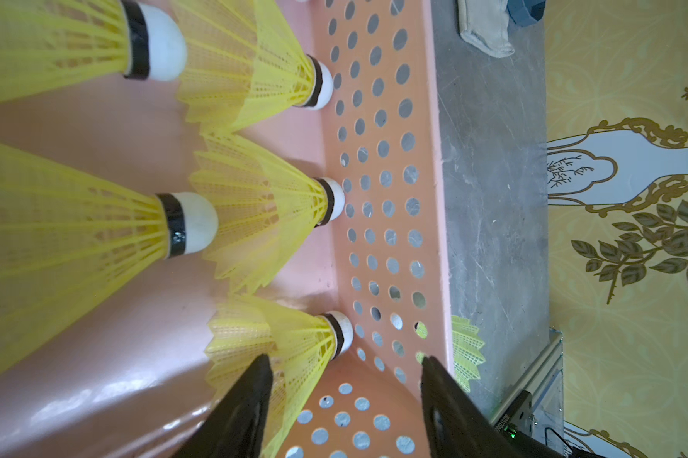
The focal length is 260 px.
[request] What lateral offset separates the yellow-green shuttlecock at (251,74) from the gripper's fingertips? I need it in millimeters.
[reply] In the left-right direction, the yellow-green shuttlecock at (251,74) is displaced from the claw by 38 millimeters to the left.
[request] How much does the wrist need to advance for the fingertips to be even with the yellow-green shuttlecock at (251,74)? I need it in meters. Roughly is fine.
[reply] The approach depth from the fingertips to the yellow-green shuttlecock at (251,74) is about 0.06 meters.
